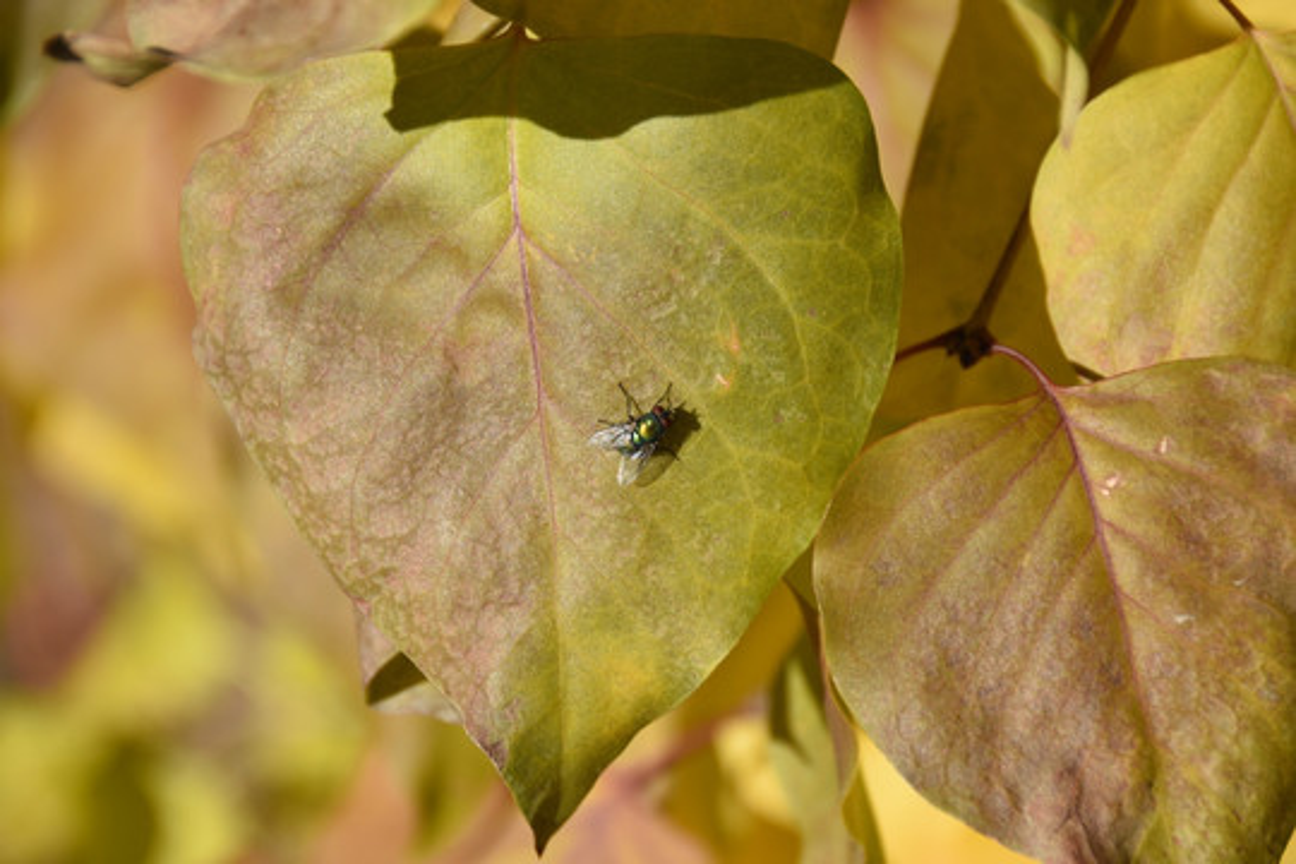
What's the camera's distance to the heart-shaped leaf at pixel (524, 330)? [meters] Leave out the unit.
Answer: 0.181
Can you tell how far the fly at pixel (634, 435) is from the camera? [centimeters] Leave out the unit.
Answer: 17.8
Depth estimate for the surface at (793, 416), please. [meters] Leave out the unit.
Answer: 0.179
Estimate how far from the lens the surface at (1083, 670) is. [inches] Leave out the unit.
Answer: 7.1
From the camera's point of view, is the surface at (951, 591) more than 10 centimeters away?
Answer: yes
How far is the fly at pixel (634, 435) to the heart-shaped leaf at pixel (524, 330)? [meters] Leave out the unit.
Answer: 0.015
